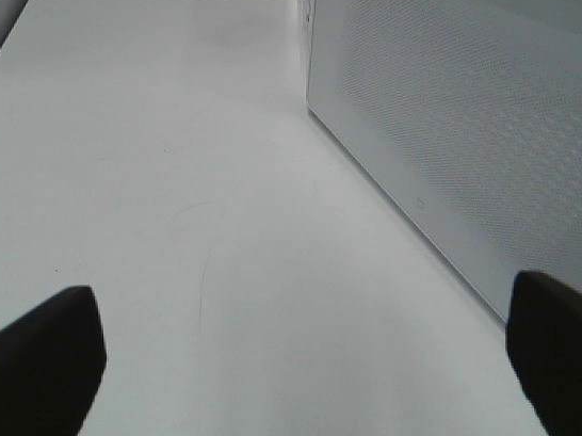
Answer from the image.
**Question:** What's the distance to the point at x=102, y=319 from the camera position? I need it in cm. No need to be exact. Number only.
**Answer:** 39

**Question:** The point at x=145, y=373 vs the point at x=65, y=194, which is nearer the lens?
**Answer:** point at x=145, y=373

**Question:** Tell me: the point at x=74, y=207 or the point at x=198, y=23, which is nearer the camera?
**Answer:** point at x=74, y=207

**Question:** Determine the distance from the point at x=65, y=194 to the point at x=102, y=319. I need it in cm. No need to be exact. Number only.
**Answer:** 13

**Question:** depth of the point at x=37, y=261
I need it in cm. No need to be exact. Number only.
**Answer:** 42

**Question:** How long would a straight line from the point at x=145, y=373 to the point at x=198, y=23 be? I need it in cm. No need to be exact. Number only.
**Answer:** 44

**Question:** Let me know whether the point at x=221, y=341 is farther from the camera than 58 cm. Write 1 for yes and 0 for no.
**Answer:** 0

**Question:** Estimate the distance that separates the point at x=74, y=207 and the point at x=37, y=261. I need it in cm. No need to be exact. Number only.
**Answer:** 6

